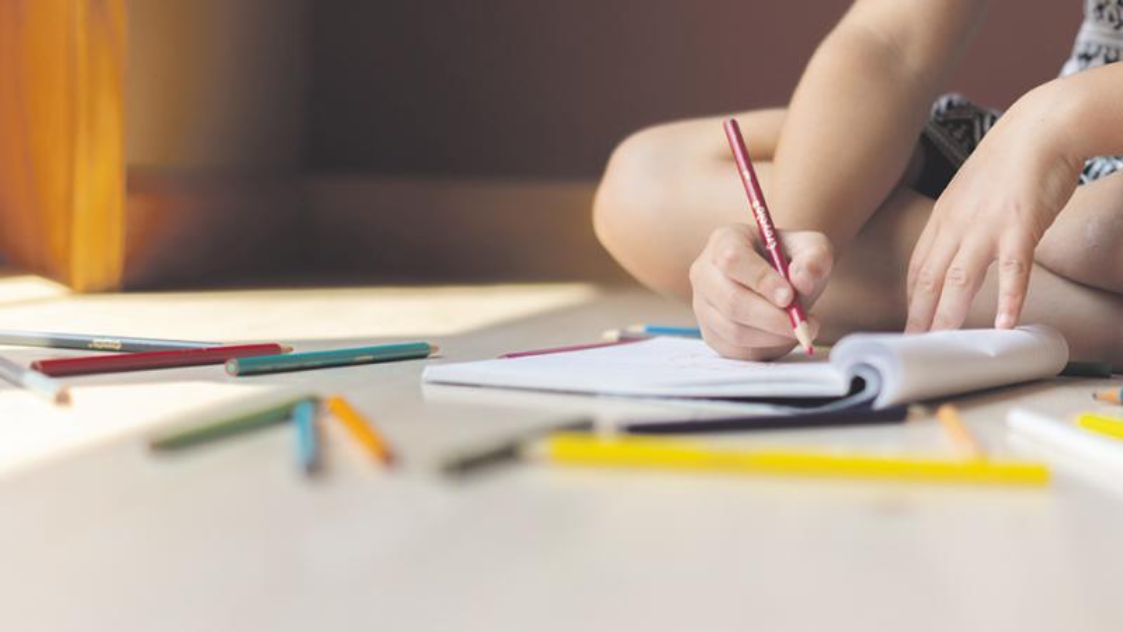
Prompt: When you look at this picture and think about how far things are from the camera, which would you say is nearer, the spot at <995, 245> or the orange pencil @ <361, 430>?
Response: orange pencil @ <361, 430>

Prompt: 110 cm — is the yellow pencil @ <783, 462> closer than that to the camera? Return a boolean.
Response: true

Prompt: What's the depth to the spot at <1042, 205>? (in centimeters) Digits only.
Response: 65.2

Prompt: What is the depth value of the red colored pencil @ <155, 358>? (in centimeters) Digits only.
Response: 66.8

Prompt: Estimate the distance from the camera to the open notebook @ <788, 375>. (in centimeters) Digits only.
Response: 58.8

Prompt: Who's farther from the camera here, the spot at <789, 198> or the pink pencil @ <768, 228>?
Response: spot at <789, 198>

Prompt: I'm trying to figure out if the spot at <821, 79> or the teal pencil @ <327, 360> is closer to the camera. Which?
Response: teal pencil @ <327, 360>

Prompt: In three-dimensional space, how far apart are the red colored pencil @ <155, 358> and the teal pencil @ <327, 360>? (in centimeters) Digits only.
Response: 8.8

